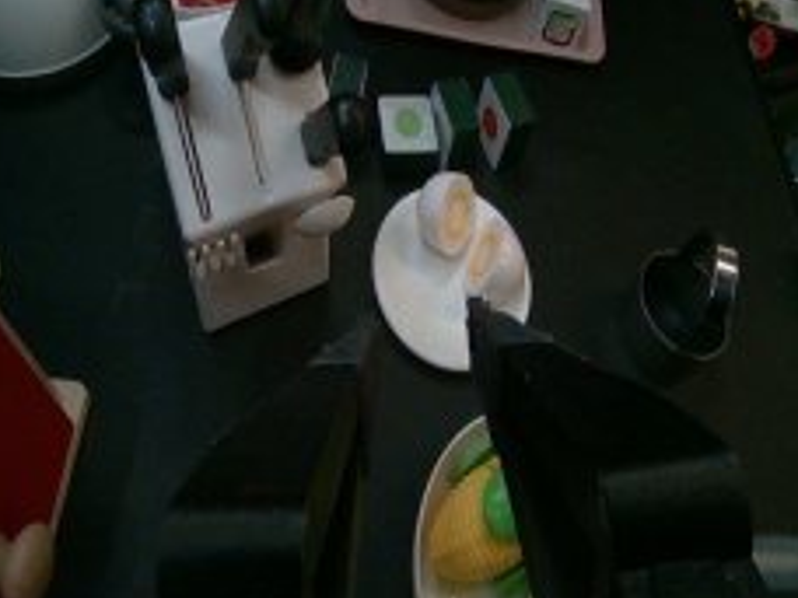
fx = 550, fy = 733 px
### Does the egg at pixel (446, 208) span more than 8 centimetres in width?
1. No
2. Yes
1

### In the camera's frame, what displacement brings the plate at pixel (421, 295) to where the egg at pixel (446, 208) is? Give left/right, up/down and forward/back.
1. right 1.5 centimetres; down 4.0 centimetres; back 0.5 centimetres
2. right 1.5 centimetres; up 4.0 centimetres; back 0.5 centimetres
2

